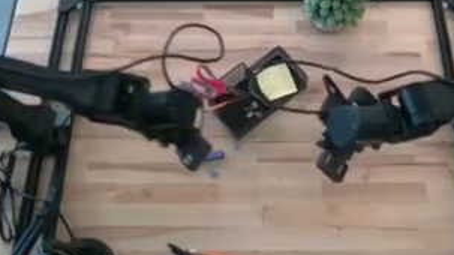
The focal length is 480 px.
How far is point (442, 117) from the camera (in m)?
0.687
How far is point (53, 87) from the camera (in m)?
0.692
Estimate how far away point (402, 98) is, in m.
0.723
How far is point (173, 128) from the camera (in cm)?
81.8
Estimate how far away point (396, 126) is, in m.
0.715
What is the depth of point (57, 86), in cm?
69.5
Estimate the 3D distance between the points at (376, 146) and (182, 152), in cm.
32.9
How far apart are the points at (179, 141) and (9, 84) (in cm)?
28.7
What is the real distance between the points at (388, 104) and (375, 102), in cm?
16.3
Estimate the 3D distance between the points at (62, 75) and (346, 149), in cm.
48.3
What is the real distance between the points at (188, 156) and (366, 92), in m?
0.347
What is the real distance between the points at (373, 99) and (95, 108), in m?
0.497
